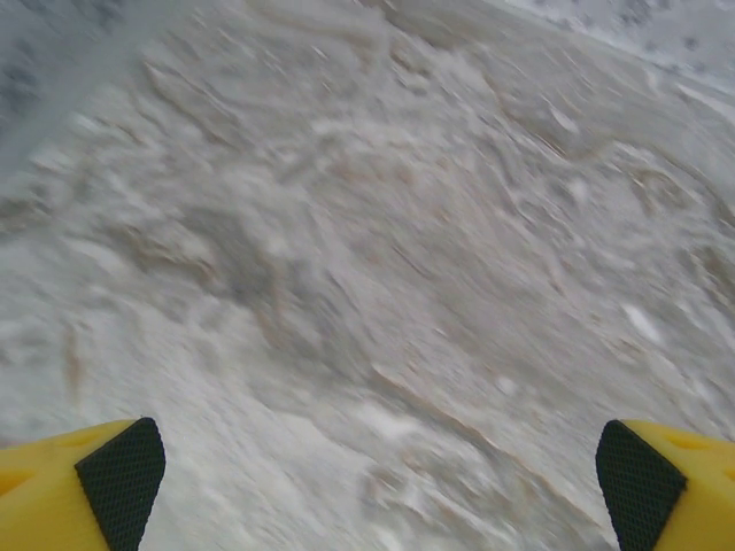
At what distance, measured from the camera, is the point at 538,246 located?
33.1 centimetres

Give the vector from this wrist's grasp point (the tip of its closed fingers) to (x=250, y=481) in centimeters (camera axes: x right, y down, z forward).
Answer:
(-7.0, 8.0, 15.9)

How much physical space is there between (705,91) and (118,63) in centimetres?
51.4

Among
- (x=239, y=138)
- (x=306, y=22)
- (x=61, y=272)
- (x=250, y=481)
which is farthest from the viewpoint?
(x=306, y=22)

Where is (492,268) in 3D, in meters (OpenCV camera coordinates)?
(0.084, -0.006, 0.320)

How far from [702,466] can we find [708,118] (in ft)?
1.478

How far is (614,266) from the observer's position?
1.087 ft

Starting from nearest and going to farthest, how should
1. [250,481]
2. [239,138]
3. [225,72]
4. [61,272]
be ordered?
1. [250,481]
2. [61,272]
3. [239,138]
4. [225,72]

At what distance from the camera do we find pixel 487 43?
1.334 ft

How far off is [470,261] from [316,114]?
166 millimetres

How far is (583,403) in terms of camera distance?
0.951ft

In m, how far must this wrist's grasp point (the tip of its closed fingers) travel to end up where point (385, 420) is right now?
0.187

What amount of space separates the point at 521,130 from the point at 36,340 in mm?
377

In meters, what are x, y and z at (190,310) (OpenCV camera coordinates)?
(-0.116, 0.022, 0.285)

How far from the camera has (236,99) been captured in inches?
13.83

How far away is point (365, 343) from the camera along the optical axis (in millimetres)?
289

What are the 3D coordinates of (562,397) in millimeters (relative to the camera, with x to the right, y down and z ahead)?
(122, 79, 290)

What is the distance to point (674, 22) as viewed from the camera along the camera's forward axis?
40.1 centimetres

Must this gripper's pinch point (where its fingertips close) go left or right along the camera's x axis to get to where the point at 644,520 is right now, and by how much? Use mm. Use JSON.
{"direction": "right", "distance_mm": 46}

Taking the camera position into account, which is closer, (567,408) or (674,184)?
(567,408)

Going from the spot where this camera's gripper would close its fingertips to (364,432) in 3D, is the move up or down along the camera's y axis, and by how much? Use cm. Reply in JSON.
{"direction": "down", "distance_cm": 5.8}

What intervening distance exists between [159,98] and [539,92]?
12.36 inches

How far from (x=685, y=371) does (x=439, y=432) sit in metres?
0.180

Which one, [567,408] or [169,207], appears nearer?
[567,408]

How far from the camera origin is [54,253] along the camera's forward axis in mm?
289

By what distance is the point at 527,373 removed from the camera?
293 mm
